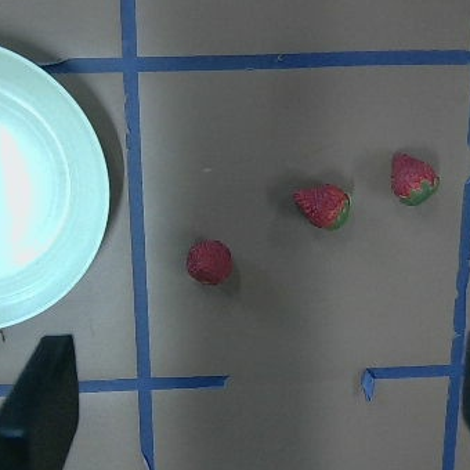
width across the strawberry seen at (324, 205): 3.3 centimeters
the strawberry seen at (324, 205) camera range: 43.3 centimeters
